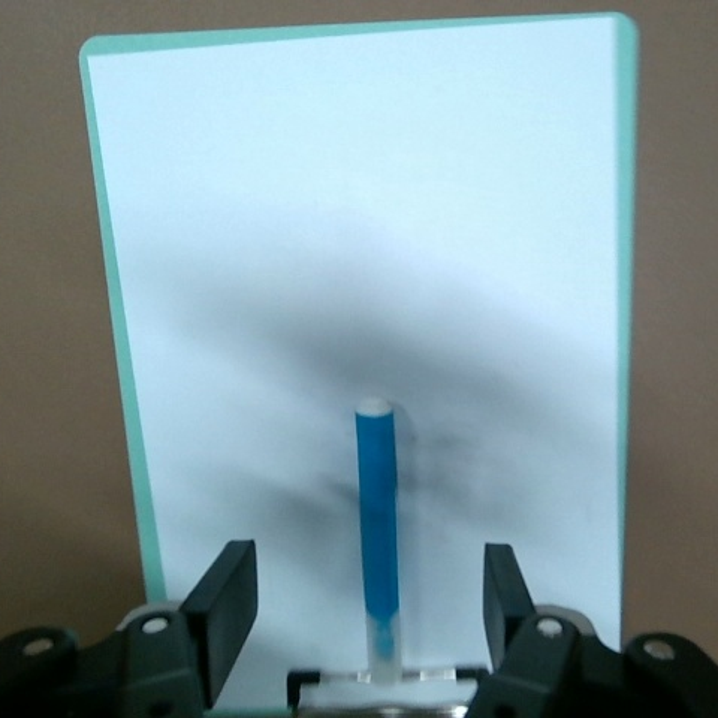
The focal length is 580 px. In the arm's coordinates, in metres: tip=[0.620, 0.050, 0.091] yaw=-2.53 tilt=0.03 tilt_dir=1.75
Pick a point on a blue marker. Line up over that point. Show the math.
Blue marker: at (376, 521)
Where the gripper would land: (387, 474)
Gap right in the image ≈ -0.005 m
Gap up in the image ≈ -0.021 m
Image right, in the arm's axes = (cos(yaw), sin(yaw)) = (cos(-2.53), sin(-2.53)) = (-0.819, -0.574)
Image up, in the arm's axes = (-sin(yaw), cos(yaw)) = (0.574, -0.819)
Move = gap right × image right + gap up × image up = -0.005 × (-0.819, -0.574) + (-0.021) × (0.574, -0.819) = (-0.008, 0.020) m
Target = tip + move = (0.620, 0.050) + (-0.008, 0.020) = (0.612, 0.070) m
Length of the move = √((-0.008)² + 0.020²) = 0.022 m
Already lined up (within 0.02 m)? 0.022 ≥ 0.02, so no
